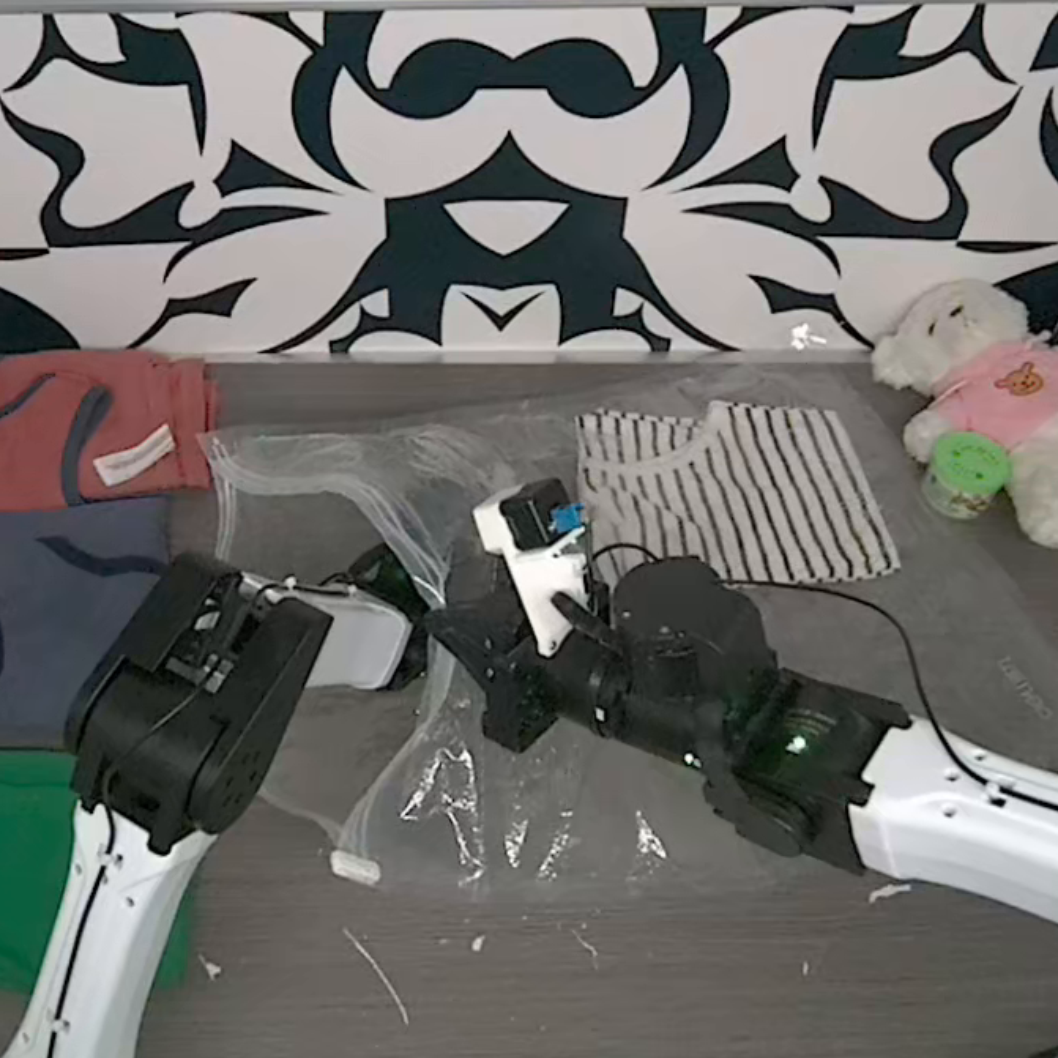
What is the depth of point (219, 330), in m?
1.236
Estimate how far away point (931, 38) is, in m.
1.001
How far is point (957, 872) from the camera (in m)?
0.535
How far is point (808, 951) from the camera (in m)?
0.862
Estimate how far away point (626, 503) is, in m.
1.089
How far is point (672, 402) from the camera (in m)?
1.176
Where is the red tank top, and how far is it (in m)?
(84, 428), 1.117 m
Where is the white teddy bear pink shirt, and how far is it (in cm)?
(1057, 417), 107.7 cm
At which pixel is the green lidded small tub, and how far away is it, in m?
(964, 478), 1.076 m
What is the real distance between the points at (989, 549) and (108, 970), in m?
0.811
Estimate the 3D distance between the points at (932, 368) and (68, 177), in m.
0.835
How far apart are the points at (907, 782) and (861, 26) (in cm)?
69.0
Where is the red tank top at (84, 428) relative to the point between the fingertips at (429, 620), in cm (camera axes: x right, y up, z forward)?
-33.0, 13.7, 36.8
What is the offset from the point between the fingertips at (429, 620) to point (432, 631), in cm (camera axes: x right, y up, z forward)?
0.2, -0.6, -0.5
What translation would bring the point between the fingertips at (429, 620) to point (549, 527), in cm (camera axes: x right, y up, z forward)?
6.6, 6.2, -10.6
